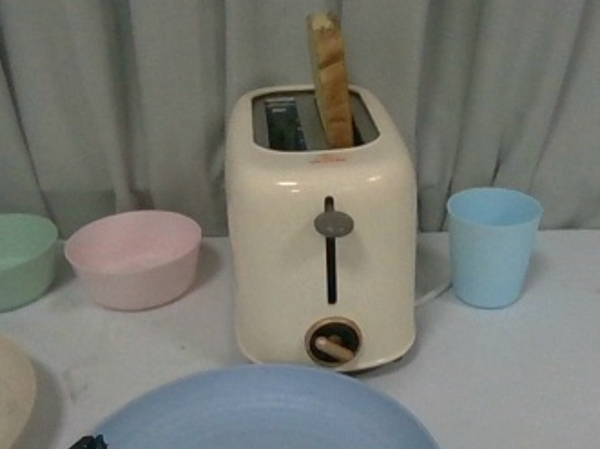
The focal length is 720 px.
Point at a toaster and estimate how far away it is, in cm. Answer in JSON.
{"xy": [321, 219], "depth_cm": 44.4}
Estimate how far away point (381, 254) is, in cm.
48.0
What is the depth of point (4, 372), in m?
0.517
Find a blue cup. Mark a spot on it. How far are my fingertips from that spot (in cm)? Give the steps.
Where the fingertips would meet: at (369, 440), depth ≈ 10.0 cm
Blue cup: at (475, 219), depth ≈ 62.2 cm
Forward = object depth - fingertip depth = 62.2 - 10.0 = 52.2 cm
Right of the fingertips ≈ 13.3 cm
Down from the fingertips ≈ -7.3 cm
Straight-line distance = √(forward² + right² + down²) = √(52.2² + 13.3² + (-7.3)²) = 54.4 cm
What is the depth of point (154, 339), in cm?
57.8
